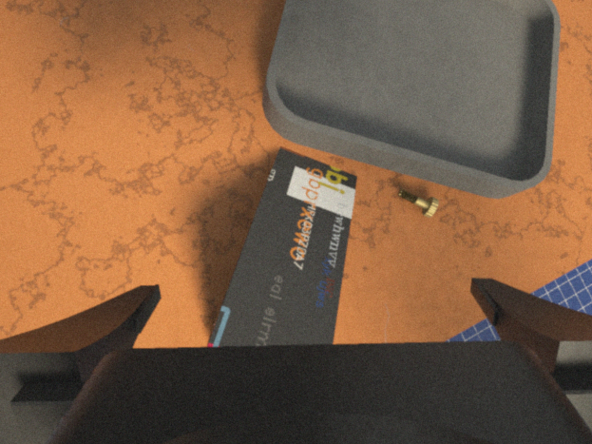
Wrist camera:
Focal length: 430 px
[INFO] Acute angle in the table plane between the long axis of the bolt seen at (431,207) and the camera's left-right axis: 23 deg
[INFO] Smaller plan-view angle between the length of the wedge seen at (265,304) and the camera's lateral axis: 71 deg
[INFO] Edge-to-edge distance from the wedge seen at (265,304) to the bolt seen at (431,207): 2.5 cm
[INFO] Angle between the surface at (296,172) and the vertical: 62 deg
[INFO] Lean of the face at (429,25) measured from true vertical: 90 deg
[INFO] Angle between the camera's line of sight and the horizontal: 75 deg
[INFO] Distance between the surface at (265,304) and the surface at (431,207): 11.8 cm
